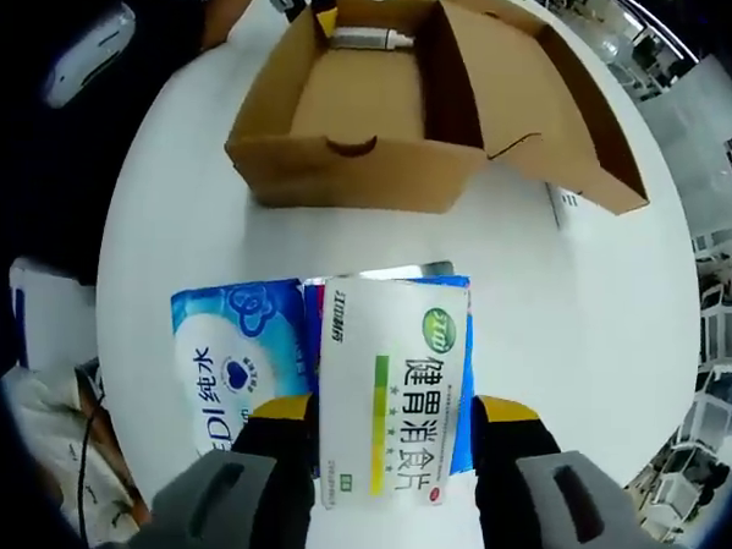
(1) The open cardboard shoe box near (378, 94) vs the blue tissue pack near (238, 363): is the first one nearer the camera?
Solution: nope
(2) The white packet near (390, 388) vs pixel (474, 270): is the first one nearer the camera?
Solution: yep
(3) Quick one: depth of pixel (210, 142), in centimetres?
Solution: It's about 23.4 centimetres away.
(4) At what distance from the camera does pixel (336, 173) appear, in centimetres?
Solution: It's roughly 16.2 centimetres from the lens.
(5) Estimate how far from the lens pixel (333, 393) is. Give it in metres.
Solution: 0.103 metres.
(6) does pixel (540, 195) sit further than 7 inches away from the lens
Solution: yep
